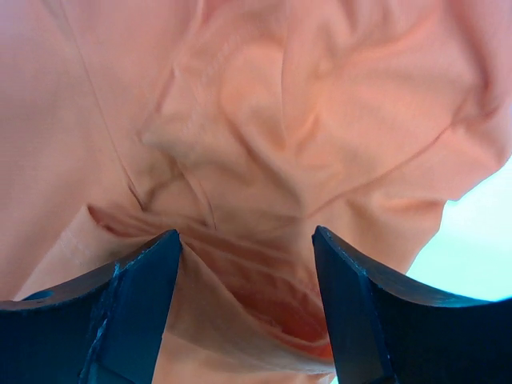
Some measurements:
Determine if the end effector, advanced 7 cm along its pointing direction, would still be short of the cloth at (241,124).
nope
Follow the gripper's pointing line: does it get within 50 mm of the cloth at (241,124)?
yep
